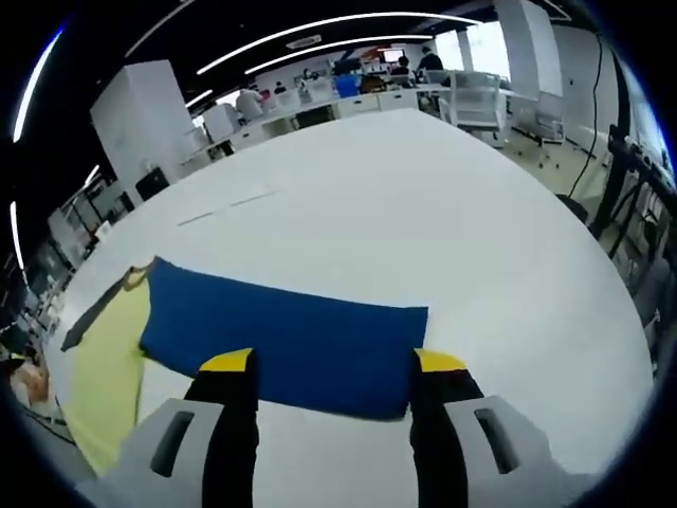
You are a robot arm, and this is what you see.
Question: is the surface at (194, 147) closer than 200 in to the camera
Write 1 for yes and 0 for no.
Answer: 1

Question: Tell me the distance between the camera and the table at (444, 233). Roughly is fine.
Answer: ~8 in.

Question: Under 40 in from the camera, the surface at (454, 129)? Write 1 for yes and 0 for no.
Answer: 1

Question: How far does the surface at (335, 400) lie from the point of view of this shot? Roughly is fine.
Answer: ~5 in.

